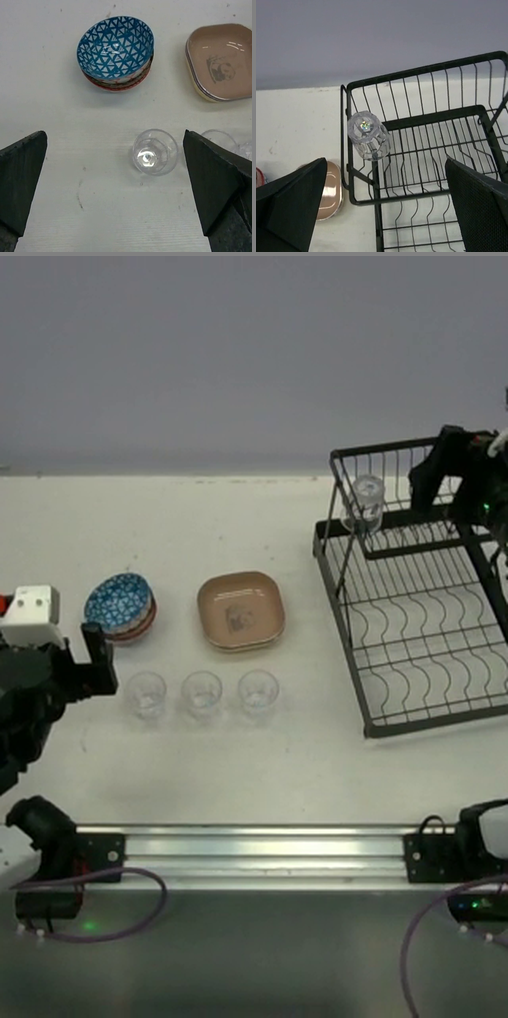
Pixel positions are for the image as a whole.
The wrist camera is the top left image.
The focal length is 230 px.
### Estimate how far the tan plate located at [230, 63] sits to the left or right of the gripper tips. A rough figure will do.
About 21 centimeters right.

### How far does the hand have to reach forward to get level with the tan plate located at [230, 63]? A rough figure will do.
Something like 28 centimeters.

